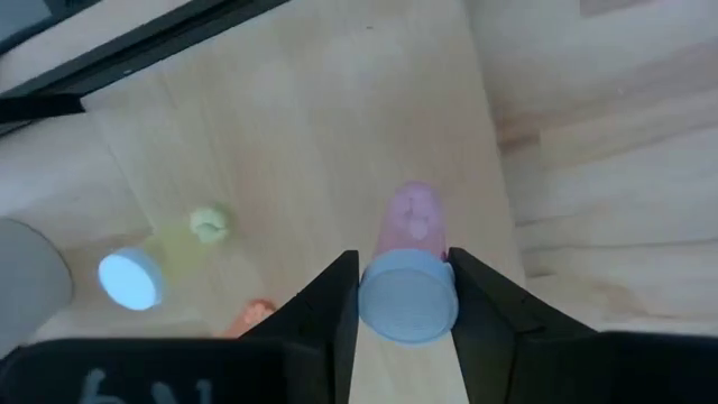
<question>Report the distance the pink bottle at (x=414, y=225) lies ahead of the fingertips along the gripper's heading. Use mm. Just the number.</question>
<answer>13</answer>
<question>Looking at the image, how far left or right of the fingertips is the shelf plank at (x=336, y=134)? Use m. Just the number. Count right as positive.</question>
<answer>-0.023</answer>
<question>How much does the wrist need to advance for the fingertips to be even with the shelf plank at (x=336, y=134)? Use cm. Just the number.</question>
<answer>6.5</answer>
